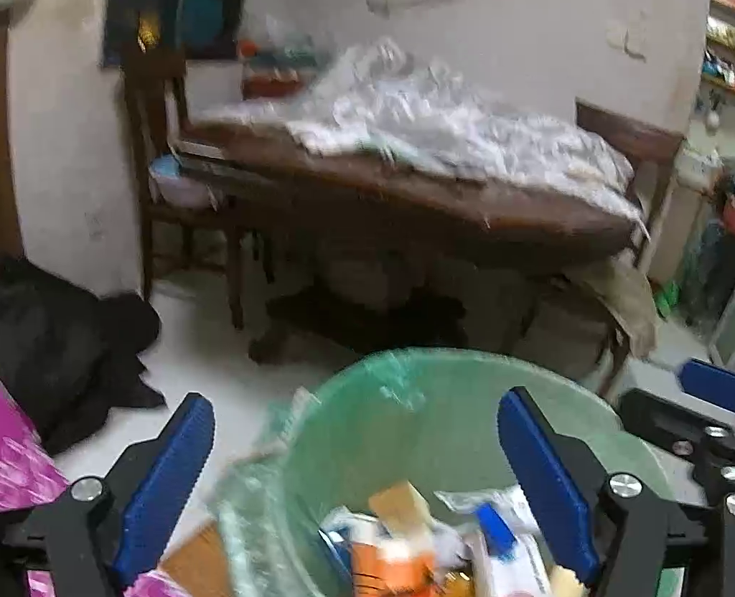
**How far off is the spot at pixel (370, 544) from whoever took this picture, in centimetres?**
approximately 26.6 cm

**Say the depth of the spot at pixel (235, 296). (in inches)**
approximately 57.6 in

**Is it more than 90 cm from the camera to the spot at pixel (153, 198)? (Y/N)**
Y

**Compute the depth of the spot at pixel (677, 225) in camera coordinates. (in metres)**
approximately 2.154 m

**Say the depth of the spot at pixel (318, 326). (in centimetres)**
approximately 127.0 cm

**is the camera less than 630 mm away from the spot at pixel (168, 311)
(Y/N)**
N

